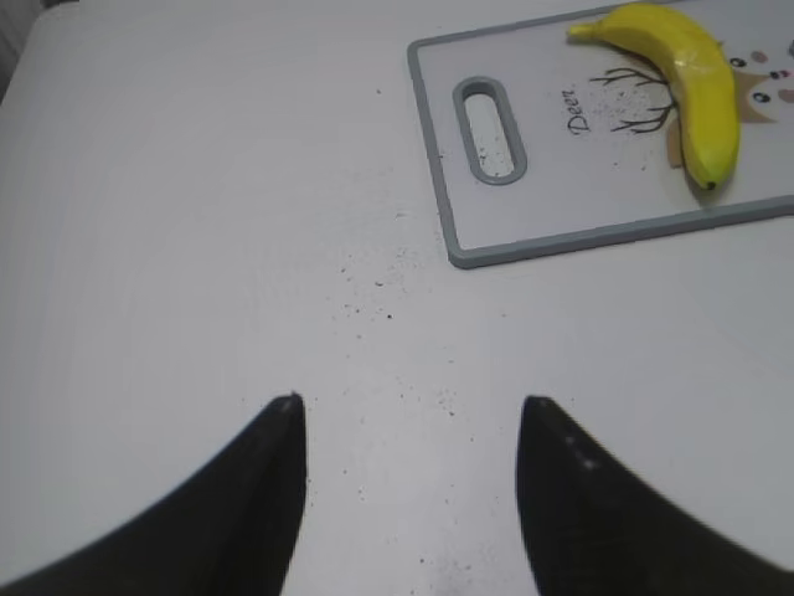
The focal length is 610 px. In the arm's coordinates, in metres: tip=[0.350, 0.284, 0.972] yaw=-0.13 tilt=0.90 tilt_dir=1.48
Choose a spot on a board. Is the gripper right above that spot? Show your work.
Board: pixel (546, 235)
Going straight down, the gripper lands at: (427, 571)
Gap right in the picture: about 0.079 m
Gap up in the picture: about 0.197 m
Picture right, in the arm's axes = (cos(yaw), sin(yaw)) = (cos(-0.13), sin(-0.13)) = (0.992, -0.130)
Picture up, in the arm's axes = (-sin(yaw), cos(yaw)) = (0.130, 0.992)
Move = gap right * picture right + gap up * picture up = 0.079 * (0.992, -0.130) + 0.197 * (0.130, 0.992) = (0.104, 0.185) m
Target = tip + move = (0.350, 0.284) + (0.104, 0.185) = (0.454, 0.469) m
Distance to move = sqrt(0.104^2 + 0.185^2) = 0.212 m
Lined up (within 0.02 m)? 0.212 >= 0.02, so no
